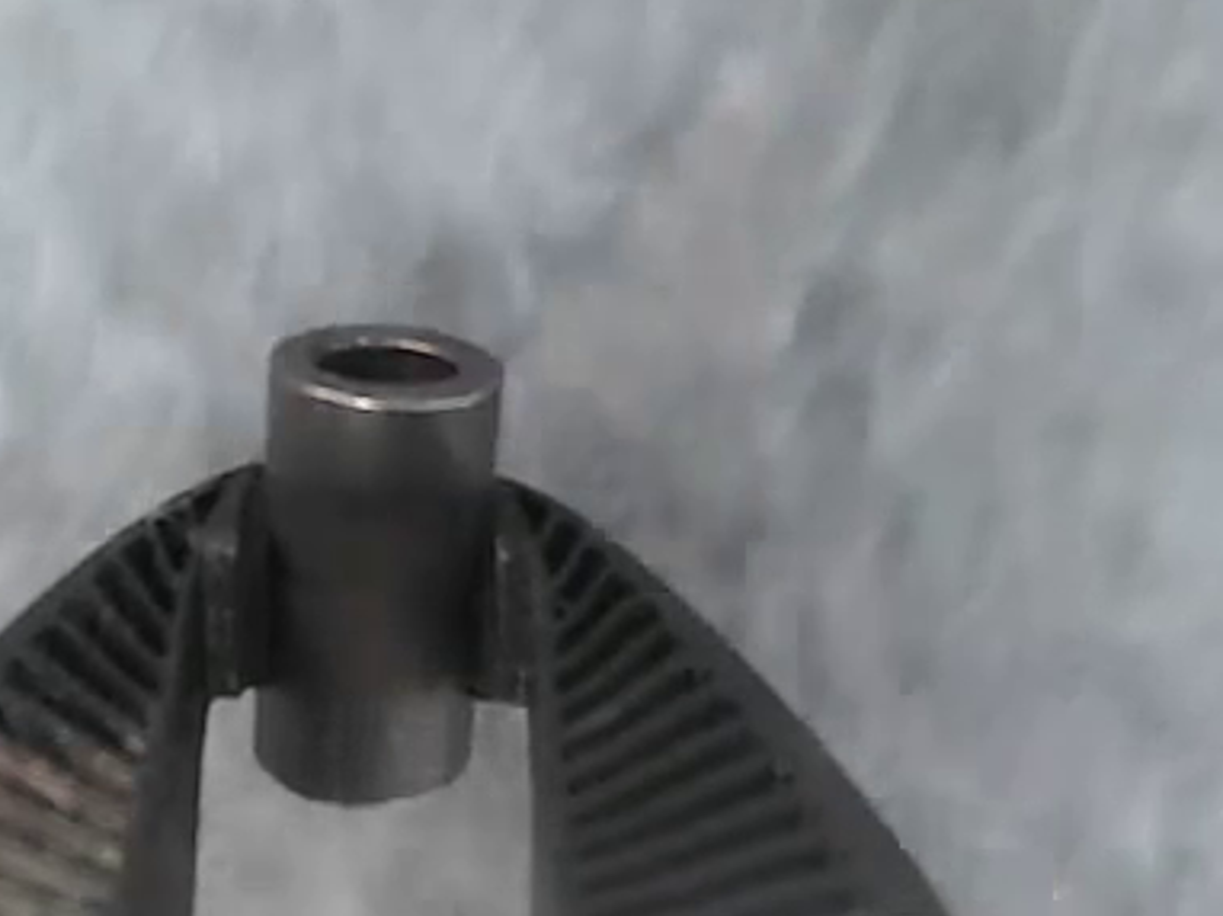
Can u tell how long the dark sleeve is
Use mm.
38
The dark sleeve width? Use mm.
17
